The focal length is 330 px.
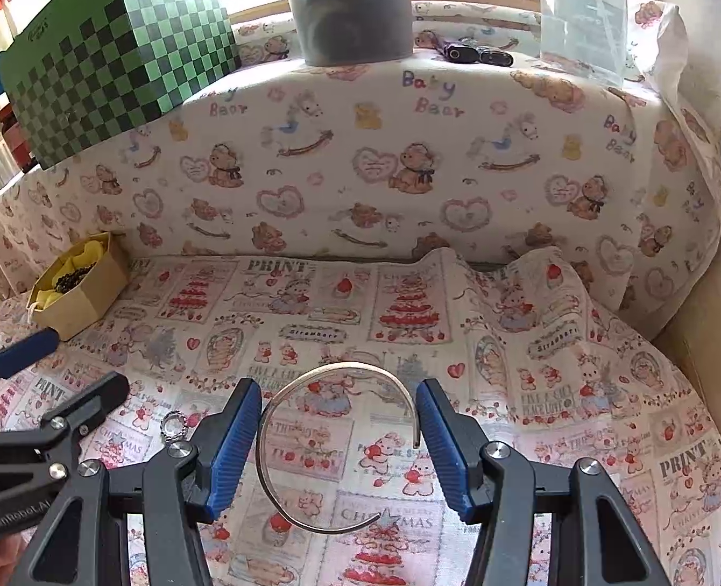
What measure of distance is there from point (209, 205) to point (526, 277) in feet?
0.82

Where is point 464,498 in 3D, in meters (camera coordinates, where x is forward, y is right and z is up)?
(0.063, 0.025, -0.047)

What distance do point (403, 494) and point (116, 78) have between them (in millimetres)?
291

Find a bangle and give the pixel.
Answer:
(334, 448)

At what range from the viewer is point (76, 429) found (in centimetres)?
9.2

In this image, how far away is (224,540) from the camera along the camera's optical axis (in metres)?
0.12

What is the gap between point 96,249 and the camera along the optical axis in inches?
10.32

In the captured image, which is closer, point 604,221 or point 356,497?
point 356,497

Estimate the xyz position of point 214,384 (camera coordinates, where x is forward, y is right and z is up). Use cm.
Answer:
(18.6, -9.1, -5.7)

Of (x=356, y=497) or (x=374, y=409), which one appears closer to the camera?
(x=356, y=497)

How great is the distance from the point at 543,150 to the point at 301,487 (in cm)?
23.8

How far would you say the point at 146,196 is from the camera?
0.779 feet

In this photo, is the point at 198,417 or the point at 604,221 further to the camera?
the point at 604,221

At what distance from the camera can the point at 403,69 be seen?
15.5cm

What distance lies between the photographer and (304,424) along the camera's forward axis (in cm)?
16.8

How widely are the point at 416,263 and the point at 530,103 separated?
0.470ft

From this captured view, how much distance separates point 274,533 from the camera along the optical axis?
0.410ft

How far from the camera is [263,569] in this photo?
11.1cm
